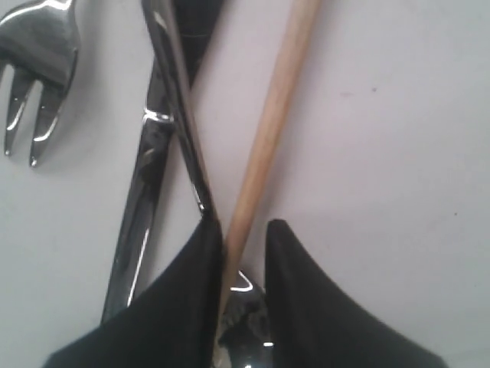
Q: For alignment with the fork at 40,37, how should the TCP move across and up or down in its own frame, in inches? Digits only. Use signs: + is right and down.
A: [-2.3, -2.7]
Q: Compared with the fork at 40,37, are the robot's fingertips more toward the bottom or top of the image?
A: bottom
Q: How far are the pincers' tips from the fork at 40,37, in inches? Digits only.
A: 3.6
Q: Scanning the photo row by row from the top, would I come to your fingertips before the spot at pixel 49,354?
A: yes
